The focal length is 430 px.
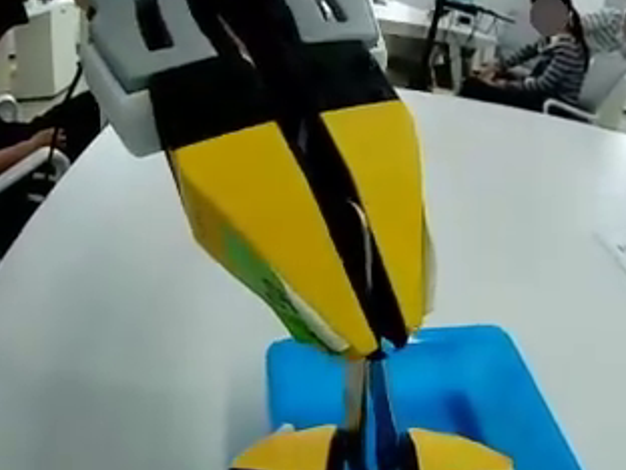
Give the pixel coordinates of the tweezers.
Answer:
[364,388]

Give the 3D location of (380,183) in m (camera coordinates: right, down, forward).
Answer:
(0.013, -0.010, 0.082)

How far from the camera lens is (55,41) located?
259.2 cm

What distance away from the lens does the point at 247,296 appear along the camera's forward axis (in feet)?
0.920

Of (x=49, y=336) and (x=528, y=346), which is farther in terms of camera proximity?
(x=528, y=346)

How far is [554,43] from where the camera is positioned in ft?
5.574

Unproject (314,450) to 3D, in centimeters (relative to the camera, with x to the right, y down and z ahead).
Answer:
(-0.1, 5.1, 9.1)

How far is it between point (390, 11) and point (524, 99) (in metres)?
1.072

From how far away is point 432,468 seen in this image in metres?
0.080

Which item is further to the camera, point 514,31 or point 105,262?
point 514,31

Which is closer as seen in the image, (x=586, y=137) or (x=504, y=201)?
(x=504, y=201)

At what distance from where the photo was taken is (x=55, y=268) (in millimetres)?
280

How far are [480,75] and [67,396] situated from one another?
2343mm

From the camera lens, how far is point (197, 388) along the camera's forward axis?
8.56 inches

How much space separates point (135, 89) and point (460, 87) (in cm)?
231.6

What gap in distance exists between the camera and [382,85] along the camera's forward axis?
0.302 ft

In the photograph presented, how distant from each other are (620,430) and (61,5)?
3776 mm

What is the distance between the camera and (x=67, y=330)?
23.6 centimetres
